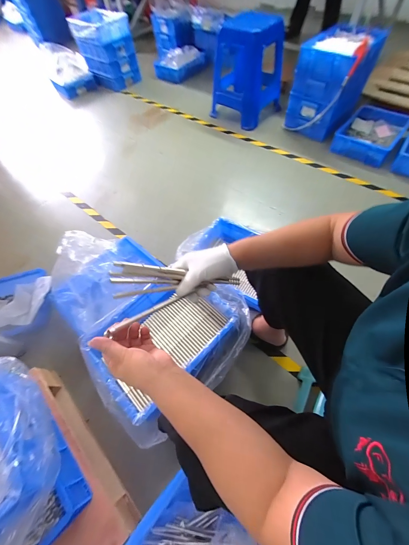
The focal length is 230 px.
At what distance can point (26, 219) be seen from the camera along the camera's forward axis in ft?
4.46

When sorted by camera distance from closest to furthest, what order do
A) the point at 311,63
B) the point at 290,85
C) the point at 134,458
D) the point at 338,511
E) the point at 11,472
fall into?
the point at 338,511 → the point at 11,472 → the point at 134,458 → the point at 311,63 → the point at 290,85

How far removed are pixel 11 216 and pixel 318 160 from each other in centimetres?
180.4

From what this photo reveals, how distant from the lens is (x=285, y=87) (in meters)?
1.47

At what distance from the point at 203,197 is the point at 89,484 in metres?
1.58

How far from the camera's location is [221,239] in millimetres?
1063

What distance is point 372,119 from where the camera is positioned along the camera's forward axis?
1.28 metres

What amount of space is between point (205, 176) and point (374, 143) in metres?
0.98

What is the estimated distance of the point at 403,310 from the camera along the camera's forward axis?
0.825 feet

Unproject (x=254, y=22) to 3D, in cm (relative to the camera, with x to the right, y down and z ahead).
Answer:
(26.3, -130.7, 119.4)

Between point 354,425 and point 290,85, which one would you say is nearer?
point 354,425

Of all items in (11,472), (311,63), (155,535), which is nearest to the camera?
(11,472)

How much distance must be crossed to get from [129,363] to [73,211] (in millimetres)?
1302

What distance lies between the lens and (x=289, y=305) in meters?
0.63

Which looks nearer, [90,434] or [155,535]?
[155,535]

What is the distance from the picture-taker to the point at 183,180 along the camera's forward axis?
1.62 m

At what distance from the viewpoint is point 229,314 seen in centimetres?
72.2

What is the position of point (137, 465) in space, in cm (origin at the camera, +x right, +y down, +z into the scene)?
(-21.2, 61.3, 72.6)

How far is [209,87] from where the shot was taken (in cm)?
220.3

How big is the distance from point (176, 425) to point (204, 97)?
2.59 metres

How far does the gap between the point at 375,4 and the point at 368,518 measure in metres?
1.88

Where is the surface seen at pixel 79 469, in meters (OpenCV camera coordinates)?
(-0.344, 0.541, 0.628)

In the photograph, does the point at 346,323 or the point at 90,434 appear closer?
the point at 346,323
